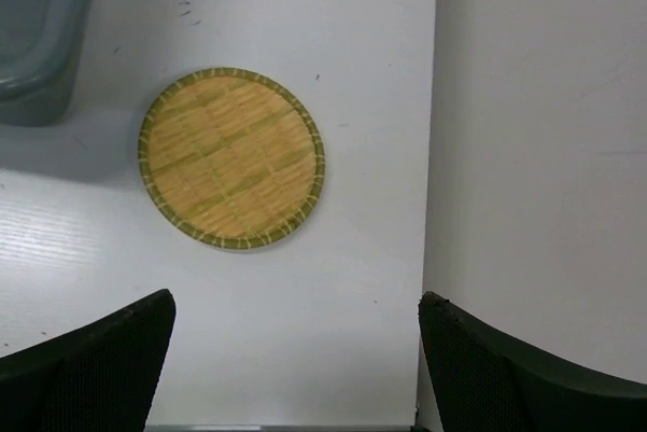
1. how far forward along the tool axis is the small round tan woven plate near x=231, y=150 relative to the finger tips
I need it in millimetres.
Looks like 254mm.
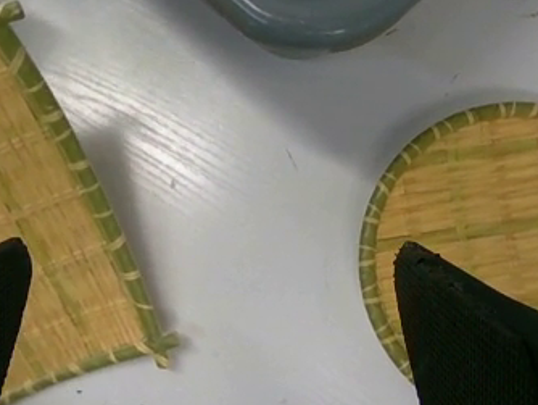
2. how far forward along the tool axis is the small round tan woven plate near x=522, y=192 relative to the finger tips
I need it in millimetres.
Looks like 138mm.
